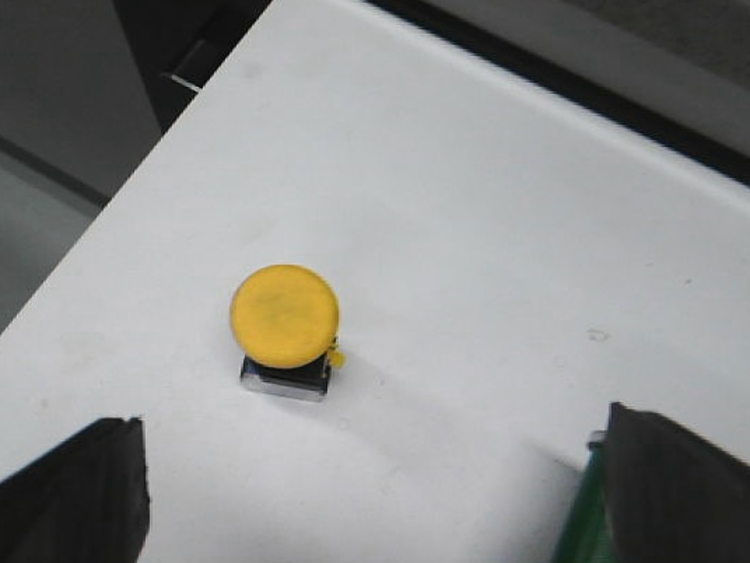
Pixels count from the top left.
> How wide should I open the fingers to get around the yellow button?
about 3.6 centimeters
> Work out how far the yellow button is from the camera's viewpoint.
about 23.7 centimeters
